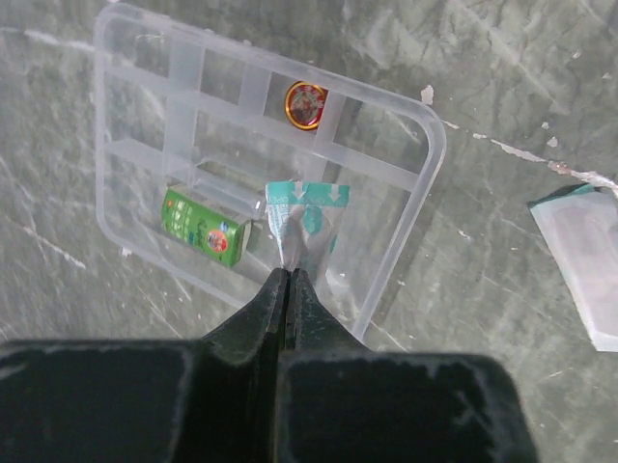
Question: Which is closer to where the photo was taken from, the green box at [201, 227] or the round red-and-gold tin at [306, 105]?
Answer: round red-and-gold tin

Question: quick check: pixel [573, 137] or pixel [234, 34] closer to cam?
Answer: pixel [573, 137]

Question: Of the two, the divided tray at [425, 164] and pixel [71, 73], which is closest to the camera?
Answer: divided tray at [425, 164]

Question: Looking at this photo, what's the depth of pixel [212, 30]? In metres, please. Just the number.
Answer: 0.213

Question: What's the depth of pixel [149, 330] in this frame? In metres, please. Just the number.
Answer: 0.343

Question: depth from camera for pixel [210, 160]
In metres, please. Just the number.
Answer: 0.247

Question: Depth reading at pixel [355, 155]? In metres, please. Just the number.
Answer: 0.207

